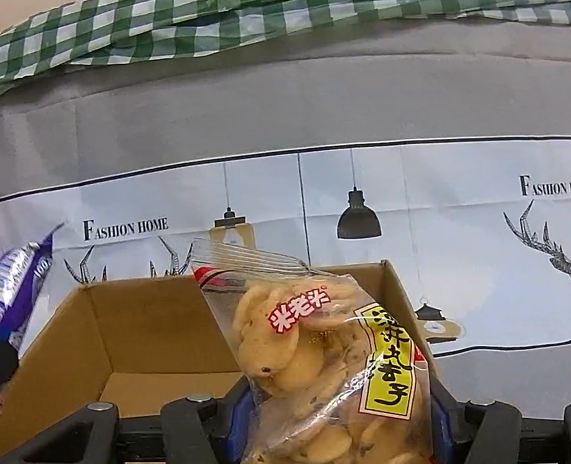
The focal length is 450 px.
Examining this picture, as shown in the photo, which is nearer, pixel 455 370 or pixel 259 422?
pixel 259 422

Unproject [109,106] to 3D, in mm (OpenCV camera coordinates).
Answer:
(-251, -179, 593)

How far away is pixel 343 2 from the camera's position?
56.3 centimetres

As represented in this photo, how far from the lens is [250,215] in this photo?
0.593m

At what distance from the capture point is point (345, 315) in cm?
11.4

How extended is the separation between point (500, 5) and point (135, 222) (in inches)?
23.88

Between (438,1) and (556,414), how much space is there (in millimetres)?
537

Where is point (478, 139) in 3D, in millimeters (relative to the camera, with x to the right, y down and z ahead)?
(260, -131, 575)

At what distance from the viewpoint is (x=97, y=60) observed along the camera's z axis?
561 millimetres

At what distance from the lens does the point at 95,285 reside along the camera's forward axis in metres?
0.376

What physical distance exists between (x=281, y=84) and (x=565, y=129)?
0.414 m

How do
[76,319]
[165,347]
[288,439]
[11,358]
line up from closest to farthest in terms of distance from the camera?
[288,439]
[11,358]
[76,319]
[165,347]

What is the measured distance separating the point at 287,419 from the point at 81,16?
2.240 feet

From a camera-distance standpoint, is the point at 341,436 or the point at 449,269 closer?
the point at 341,436

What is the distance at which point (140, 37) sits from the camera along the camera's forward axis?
0.562 metres

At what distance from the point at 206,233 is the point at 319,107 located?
0.729ft

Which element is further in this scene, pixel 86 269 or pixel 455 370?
pixel 86 269

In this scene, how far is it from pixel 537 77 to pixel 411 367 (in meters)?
0.626

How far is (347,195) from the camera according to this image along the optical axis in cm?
58.5

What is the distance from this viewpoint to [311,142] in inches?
23.19

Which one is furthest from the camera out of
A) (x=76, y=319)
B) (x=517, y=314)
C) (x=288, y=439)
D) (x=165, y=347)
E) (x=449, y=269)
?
(x=449, y=269)

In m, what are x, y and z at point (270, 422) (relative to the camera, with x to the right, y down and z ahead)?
(-0.005, 0.047, 0.106)

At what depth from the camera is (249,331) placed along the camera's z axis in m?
0.118
